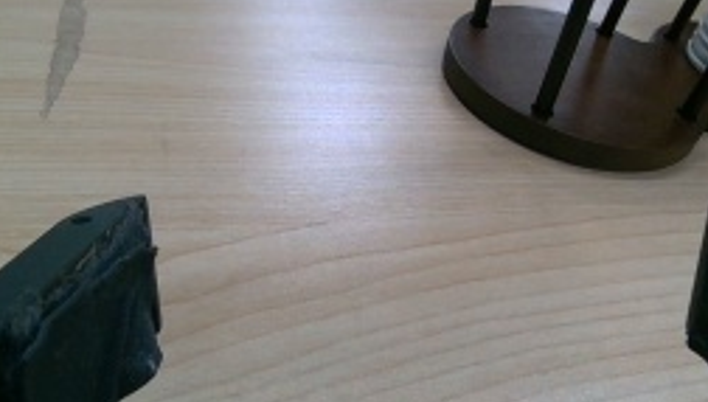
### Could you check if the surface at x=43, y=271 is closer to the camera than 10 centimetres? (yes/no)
yes

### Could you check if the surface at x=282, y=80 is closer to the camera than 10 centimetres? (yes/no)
no

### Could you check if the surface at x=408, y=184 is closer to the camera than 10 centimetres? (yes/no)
no

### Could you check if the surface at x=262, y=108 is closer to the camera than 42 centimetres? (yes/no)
yes

